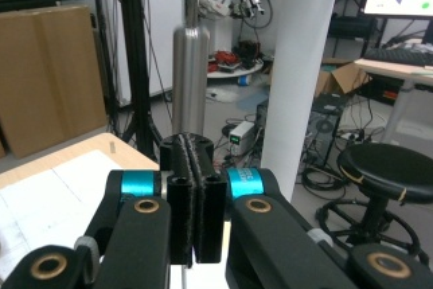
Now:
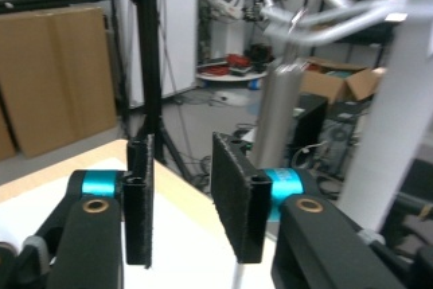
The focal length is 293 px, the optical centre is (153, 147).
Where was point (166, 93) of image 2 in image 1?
[154, 90]
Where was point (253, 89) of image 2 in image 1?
[242, 85]
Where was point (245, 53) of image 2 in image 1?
[233, 49]
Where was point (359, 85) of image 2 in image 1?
[343, 78]
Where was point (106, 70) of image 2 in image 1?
[95, 69]
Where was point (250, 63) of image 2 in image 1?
[239, 60]
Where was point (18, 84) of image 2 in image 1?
[5, 83]
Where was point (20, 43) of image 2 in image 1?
[7, 43]
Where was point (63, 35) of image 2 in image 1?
[50, 34]
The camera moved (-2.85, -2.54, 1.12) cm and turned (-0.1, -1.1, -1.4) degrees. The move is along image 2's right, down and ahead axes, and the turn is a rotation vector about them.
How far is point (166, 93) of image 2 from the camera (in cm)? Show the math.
Same point in image 1: (154, 90)
Lens distortion: small
Without the rotation = (154, 90) rotated by (0.1, 1.1, 1.4) degrees = (161, 90)
Shift in x = 161 - 166 = -5 px, too small to triangulate
Depth ≈ 261.4 cm
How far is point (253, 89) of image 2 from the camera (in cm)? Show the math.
Same point in image 1: (242, 85)
Lens distortion: small
Without the rotation = (242, 85) rotated by (0.1, 1.1, 1.4) degrees = (250, 86)
Shift in x = 250 - 253 = -3 px, too small to triangulate
Depth ≈ 296.2 cm
